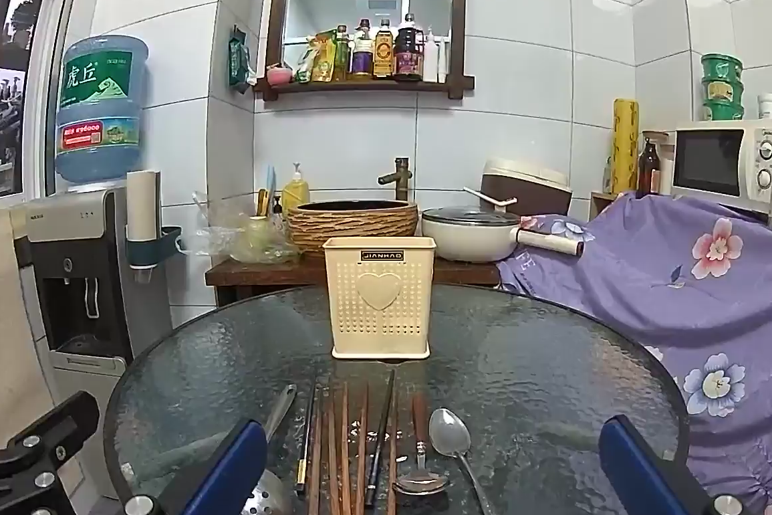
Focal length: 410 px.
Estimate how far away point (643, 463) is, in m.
0.086
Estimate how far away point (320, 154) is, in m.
1.385
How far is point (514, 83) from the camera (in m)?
1.373
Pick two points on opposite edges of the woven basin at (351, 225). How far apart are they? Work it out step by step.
Actual span ≈ 36.9 cm
Opposite edges: (289, 232), (417, 211)
Span in the image = sqrt((417 - 289)^2 + (232 - 211)^2) = 130 px
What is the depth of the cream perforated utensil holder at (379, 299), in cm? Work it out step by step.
Actual span ≈ 13.3 cm
Opposite edges: (329, 297), (430, 297)
Span in the image = 430 - 329 = 101 px
Distance from the camera = focal length * actual span / span in the image = 410 * 13.3 / 101 = 54.0 cm
